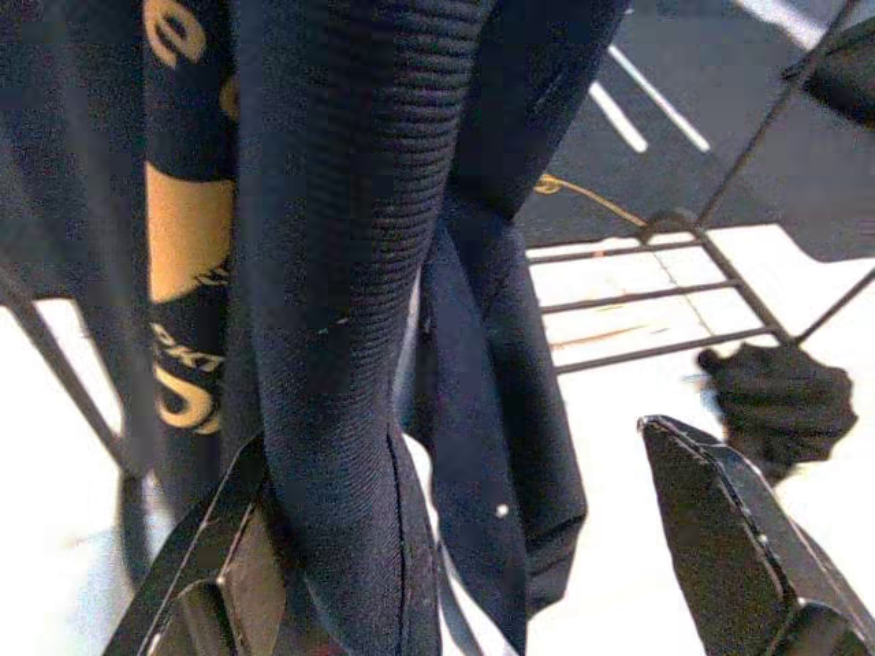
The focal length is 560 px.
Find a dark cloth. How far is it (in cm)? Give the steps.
Location: (785, 402)
Opposite edges: (765, 347), (808, 460)
Size in the image = sqrt((808 - 765)**2 + (460 - 347)**2) = 121 px
Actual size ~ 19.3 cm
Depth = focal length * actual size / size in the image = 560 * 19.3 / 121 = 89.3 cm
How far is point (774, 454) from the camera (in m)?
0.879
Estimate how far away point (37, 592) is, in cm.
68.5
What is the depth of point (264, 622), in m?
0.078
